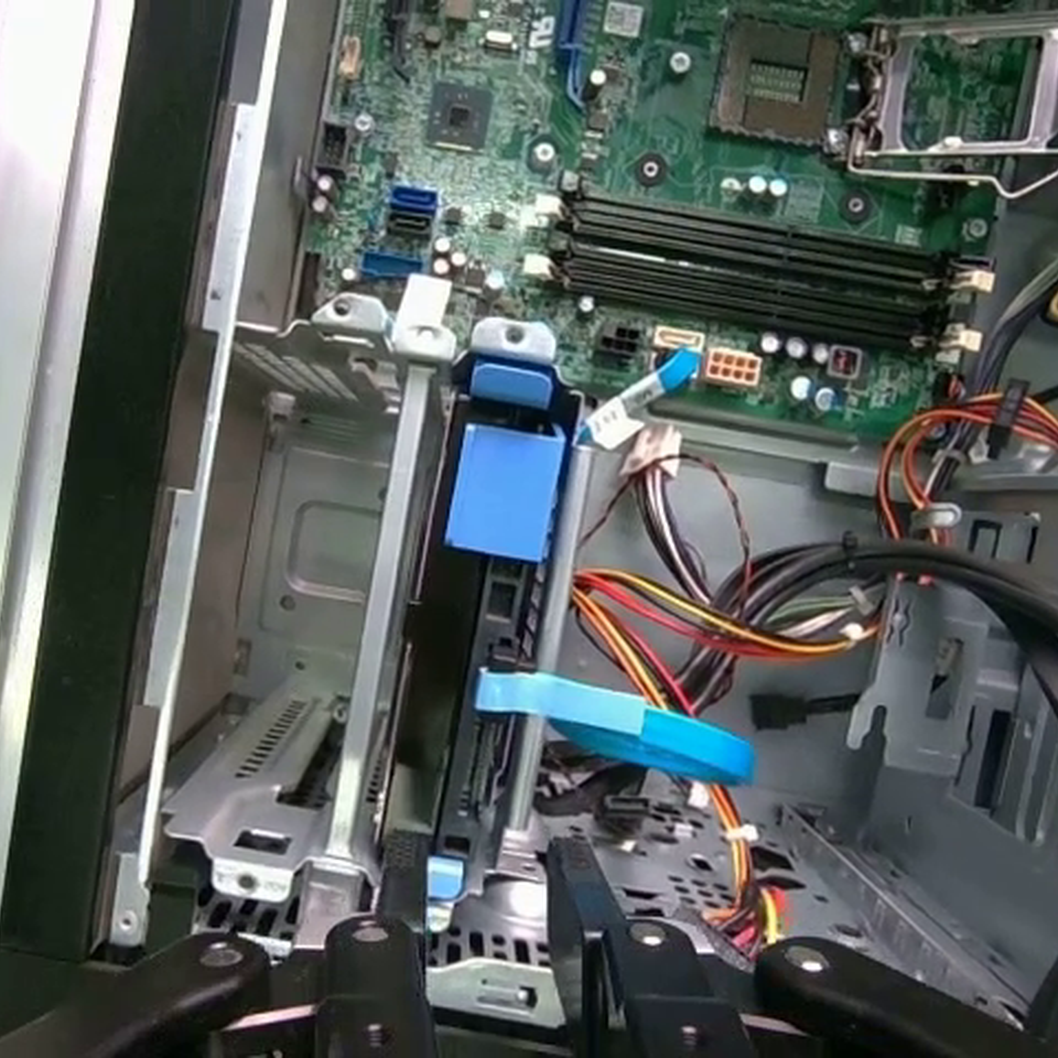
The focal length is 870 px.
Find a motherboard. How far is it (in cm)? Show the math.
Location: (620, 175)
Opposite edges: (308, 180), (993, 223)
Apparent size = √((993 - 308)² + (223 - 180)²) = 686 px
True size ≈ 24.4 cm
Distance from the camera = focal length · true size / apparent size = 870 · 24.4 / 686 = 30.9 cm
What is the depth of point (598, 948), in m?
0.113
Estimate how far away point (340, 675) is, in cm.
33.6
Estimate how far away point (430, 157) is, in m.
0.313
